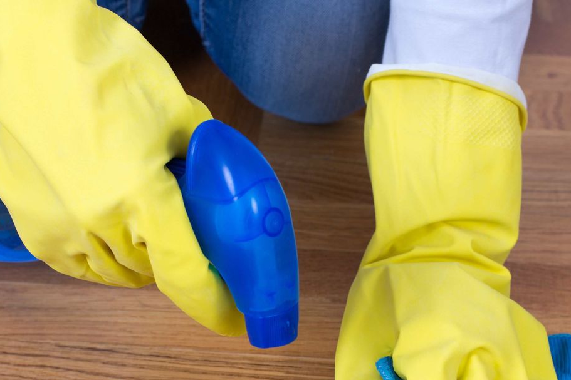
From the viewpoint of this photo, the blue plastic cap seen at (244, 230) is 58.1 centimeters away.
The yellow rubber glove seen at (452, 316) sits 68.0 centimeters from the camera.
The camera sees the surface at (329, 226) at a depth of 82.9 centimeters.
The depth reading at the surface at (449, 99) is 71.0 centimeters.
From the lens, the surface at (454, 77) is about 70.8 centimeters away.
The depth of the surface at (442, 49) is 71.2 centimeters.
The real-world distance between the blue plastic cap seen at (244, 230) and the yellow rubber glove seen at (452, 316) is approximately 15.1 centimeters.
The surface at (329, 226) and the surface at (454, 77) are 15.6 centimeters apart.
